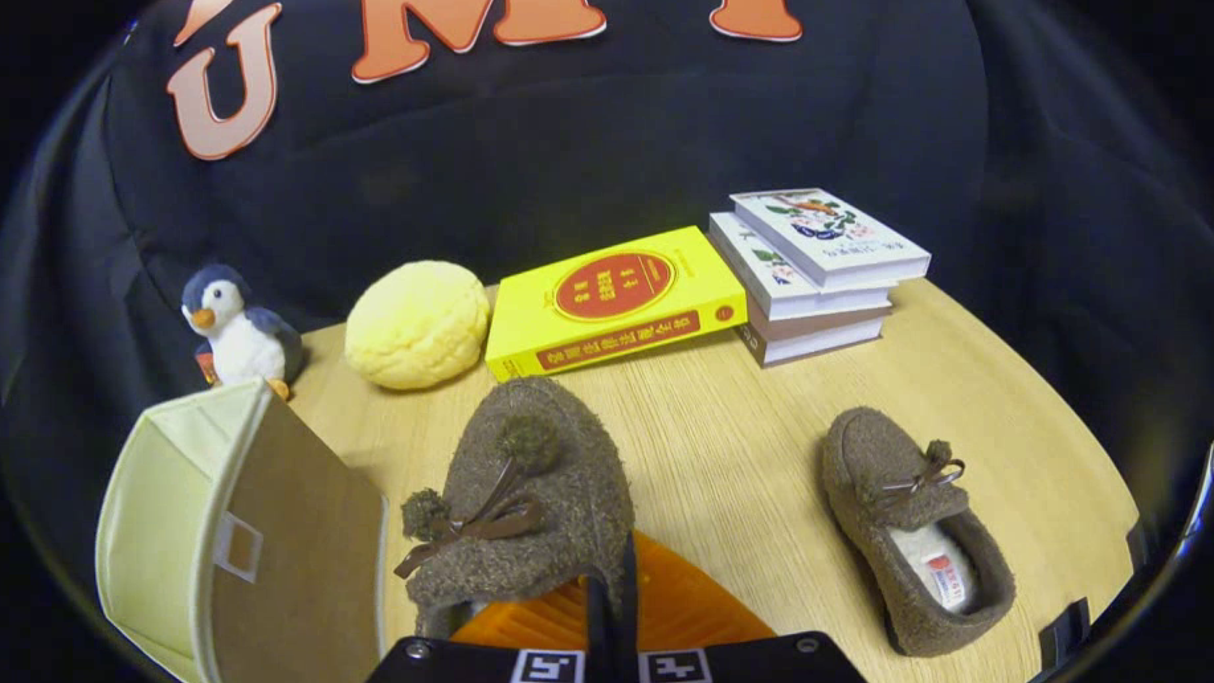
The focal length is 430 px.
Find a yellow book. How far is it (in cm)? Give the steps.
Pixel: (646, 293)
Edges: (490, 334), (731, 271)
Size in the image = √((731 - 490)² + (334 - 271)²) = 249 px
True size ≈ 26.6 cm
Distance from the camera = focal length · true size / size in the image = 430 · 26.6 / 249 = 45.9 cm
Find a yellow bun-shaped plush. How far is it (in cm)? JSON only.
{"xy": [417, 323], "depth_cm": 39.1}
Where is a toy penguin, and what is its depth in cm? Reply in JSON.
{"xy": [252, 343], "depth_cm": 41.5}
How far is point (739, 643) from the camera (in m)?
0.066
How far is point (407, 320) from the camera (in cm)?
38.8
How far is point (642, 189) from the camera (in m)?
0.624
